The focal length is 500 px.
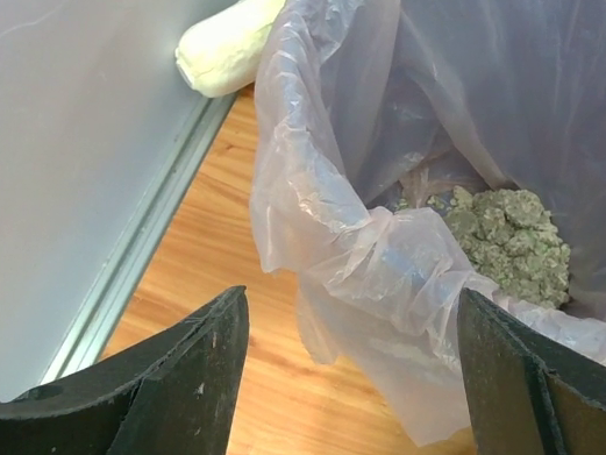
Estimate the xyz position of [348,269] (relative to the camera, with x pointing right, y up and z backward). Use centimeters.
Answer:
(1.6, -1.4, -16.9)

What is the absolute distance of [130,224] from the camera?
53.0cm

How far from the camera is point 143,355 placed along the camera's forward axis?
0.10 metres

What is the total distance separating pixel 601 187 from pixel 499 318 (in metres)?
0.29

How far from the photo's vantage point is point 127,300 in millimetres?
464

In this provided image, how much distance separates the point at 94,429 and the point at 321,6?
21.2 cm

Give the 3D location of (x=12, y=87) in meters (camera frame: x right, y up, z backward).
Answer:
(-0.187, 0.090, -0.348)

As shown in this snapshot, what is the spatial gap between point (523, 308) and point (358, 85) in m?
0.17

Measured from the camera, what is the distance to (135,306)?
0.46 meters

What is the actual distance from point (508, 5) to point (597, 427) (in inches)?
11.66

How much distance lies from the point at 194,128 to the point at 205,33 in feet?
0.33

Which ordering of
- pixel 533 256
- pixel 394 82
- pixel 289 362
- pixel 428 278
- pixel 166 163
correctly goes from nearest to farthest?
pixel 428 278 < pixel 394 82 < pixel 533 256 < pixel 289 362 < pixel 166 163

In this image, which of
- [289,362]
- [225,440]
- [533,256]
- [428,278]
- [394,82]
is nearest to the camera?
[225,440]

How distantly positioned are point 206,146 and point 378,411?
310 mm

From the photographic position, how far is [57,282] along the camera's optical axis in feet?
1.50

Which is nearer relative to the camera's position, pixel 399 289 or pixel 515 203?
pixel 399 289

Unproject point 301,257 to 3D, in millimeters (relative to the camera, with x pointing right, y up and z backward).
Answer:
(0, -11, -179)

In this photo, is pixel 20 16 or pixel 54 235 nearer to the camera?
pixel 20 16

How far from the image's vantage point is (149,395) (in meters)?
0.08

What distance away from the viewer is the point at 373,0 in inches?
9.78

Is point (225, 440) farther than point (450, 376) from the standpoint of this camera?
No

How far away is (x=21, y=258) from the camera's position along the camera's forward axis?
16.04 inches

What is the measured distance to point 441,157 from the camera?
40.9cm
